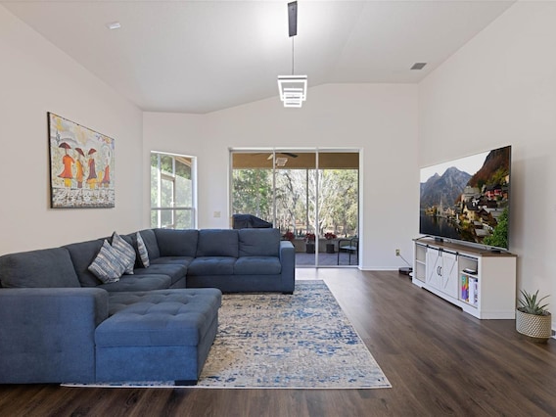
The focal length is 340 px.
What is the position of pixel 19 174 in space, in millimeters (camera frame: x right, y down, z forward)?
(-2177, -284, 2805)

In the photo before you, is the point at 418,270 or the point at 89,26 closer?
the point at 89,26

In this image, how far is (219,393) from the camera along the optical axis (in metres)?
2.16

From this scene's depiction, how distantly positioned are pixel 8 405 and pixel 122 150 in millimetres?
3617

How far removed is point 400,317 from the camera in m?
3.67

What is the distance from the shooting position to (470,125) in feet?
15.3

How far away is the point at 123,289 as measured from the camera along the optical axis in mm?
3218

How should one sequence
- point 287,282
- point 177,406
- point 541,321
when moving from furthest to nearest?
point 287,282 → point 541,321 → point 177,406

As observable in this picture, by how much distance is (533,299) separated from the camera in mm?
3180

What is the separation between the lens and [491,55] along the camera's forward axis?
422cm

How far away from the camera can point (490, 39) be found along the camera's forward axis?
13.9 feet

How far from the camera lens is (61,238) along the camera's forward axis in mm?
3397

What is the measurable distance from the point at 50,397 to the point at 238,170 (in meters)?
5.00

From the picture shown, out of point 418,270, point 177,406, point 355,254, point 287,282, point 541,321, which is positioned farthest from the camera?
point 355,254

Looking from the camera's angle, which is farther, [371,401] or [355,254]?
[355,254]

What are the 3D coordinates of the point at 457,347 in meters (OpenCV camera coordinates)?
(1.55, 1.20, 2.90)

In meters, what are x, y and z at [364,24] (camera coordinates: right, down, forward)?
(1.11, -2.34, 4.28)

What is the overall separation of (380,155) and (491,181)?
2809 mm

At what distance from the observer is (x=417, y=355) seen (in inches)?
107

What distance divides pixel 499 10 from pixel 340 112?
2.89 metres

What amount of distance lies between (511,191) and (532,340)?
160 centimetres

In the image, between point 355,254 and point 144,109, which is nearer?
point 144,109

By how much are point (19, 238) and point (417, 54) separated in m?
5.52
